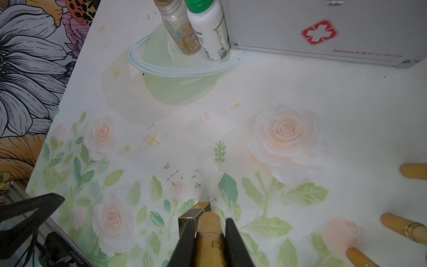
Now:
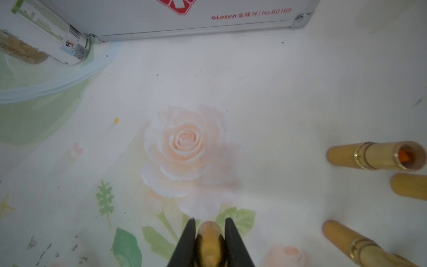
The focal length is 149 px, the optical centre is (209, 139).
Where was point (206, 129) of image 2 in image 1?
[303, 126]
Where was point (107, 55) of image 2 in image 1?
[239, 59]
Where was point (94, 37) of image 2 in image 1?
[236, 45]
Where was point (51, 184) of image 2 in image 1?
[185, 133]
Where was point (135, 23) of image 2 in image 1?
[272, 43]
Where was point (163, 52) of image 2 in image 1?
[282, 65]
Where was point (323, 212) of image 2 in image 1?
[384, 206]
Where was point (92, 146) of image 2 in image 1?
[217, 116]
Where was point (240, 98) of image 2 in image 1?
[337, 111]
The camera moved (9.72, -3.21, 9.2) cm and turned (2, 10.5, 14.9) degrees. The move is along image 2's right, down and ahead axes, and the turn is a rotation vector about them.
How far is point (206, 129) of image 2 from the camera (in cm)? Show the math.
Same point in image 1: (303, 126)
Lens distortion: small
With the camera's turn undone = (303, 126) rotated by (-2, -10.5, -14.9) degrees = (263, 114)
Disparity in x = 263 - 206 = 57 px
Pixels from centre = 263 - 209 = 54 px
Depth = (focal length * move right - pixels from centre * move ahead) / disparity = (149 * 9.72 - 54 * 9.2) / 57 = (1448.28 - 496.8) / 57 = 951.48 / 57 = 16.7 cm
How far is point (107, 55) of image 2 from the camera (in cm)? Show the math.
Same point in image 1: (239, 59)
Lens distortion: small, but non-square pixels can throw off triangulation
Estimated depth: about 18.8 cm
